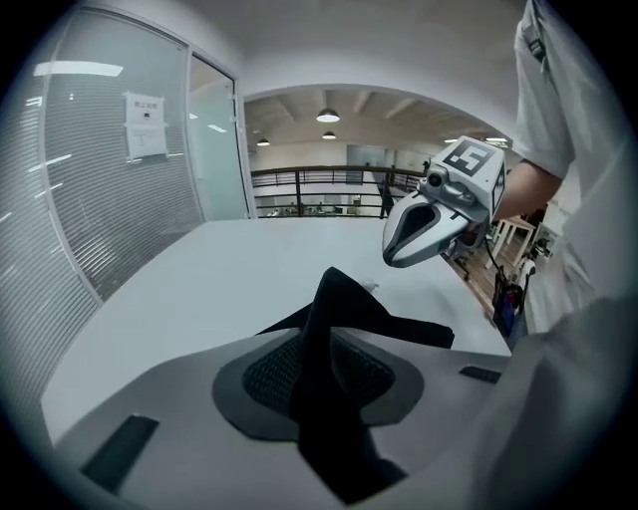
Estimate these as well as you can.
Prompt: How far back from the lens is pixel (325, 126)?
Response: 4.12 metres

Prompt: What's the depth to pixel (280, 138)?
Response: 4.29 metres

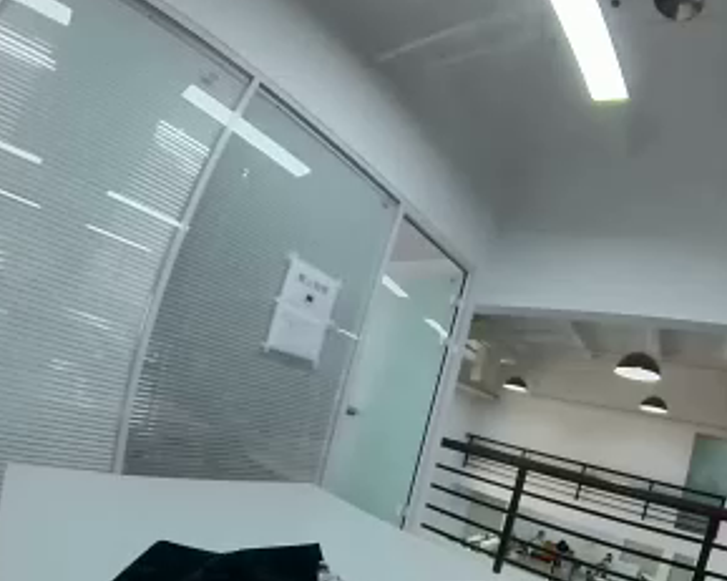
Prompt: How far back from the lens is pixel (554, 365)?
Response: 5.32 metres

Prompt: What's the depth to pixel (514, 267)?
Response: 2.88 metres

